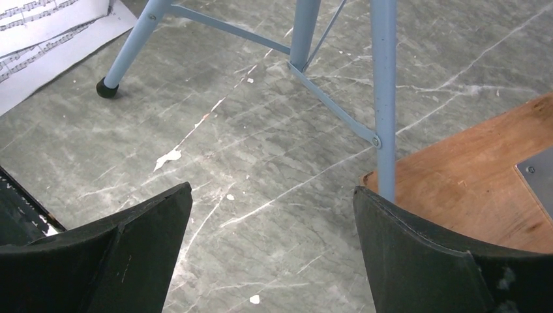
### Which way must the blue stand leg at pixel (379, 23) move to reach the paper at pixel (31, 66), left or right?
Left.

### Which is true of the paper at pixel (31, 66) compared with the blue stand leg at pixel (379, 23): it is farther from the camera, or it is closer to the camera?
Farther.

